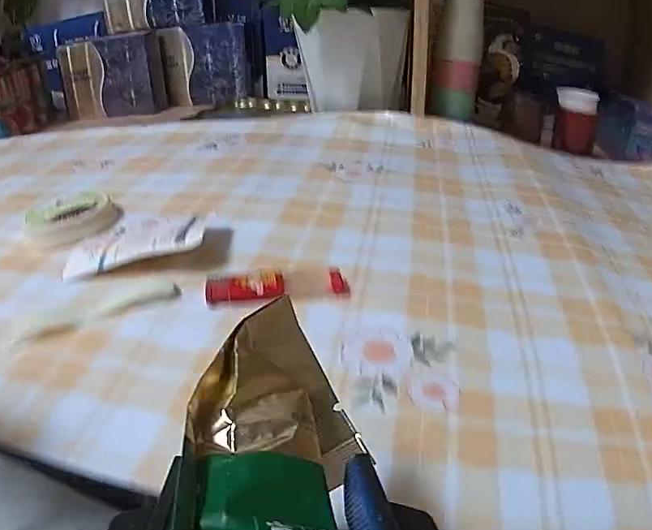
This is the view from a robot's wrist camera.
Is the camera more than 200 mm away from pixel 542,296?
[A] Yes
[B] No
[A] Yes
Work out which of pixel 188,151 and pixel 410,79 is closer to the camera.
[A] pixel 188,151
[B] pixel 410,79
[A] pixel 188,151
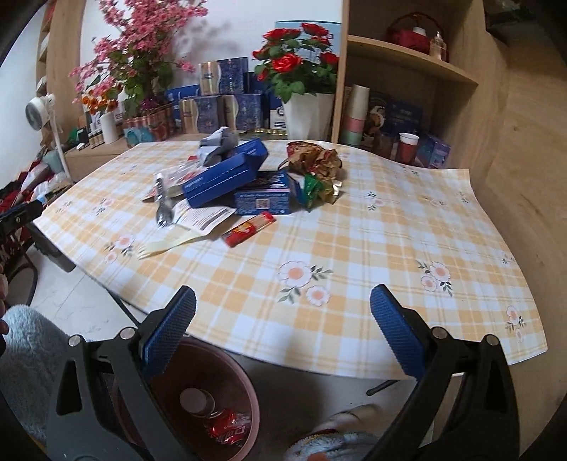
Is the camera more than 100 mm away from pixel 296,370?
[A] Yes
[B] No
[A] Yes
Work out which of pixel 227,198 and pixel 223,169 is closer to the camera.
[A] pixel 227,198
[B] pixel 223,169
[B] pixel 223,169
